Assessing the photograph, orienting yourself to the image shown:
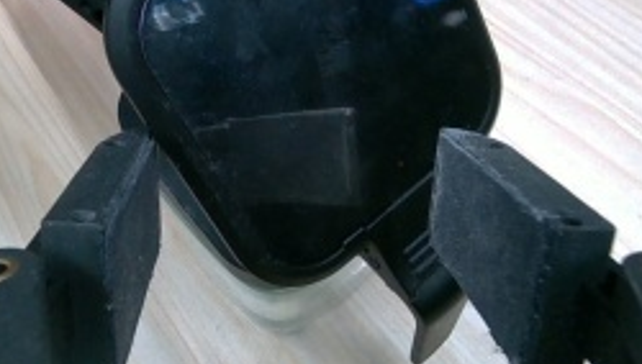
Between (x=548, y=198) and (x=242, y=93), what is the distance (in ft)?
0.23

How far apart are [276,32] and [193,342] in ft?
0.41

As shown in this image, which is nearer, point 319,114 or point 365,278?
point 319,114

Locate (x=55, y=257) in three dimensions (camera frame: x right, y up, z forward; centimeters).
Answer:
(-3.3, -1.0, 6.8)

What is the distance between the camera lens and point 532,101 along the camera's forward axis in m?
0.25

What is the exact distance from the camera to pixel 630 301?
0.07 metres

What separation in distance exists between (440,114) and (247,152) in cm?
5.1

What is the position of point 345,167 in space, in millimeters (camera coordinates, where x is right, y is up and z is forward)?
(6, 4, 141)

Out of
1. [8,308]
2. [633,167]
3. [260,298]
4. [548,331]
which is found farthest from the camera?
[633,167]

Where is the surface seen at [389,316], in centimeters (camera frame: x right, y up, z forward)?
(2.3, -4.8, 21.0)

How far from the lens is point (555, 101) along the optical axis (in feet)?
0.82

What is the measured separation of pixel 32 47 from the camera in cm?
25.2

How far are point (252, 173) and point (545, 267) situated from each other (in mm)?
73

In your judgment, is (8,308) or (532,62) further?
(532,62)

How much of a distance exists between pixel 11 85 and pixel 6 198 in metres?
0.06

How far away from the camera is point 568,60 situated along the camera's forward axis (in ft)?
0.85

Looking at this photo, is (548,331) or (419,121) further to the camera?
(419,121)

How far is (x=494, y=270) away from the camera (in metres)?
0.09

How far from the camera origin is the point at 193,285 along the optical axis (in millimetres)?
210

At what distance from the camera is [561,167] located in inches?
9.33

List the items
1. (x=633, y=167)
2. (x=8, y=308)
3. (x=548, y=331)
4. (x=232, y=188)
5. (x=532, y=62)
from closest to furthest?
(x=8, y=308) < (x=548, y=331) < (x=232, y=188) < (x=633, y=167) < (x=532, y=62)

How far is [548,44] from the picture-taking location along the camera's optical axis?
0.26 meters

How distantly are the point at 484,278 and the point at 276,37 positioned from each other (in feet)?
0.23
